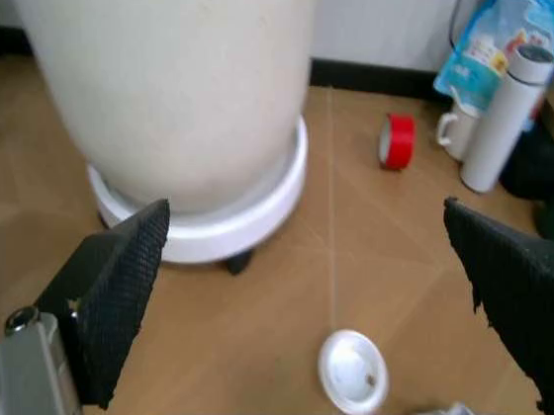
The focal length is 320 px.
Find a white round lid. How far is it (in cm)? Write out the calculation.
Pixel: (352, 371)
Edges: (319, 373), (387, 373)
Span in the image = 387 − 319 = 68 px
True span ≈ 9.7 cm
Depth = focal length × true span / span in the image = 320 × 9.7 / 68 = 45.6 cm
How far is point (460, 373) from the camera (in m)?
0.467
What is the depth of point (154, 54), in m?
0.313
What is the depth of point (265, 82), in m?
0.379
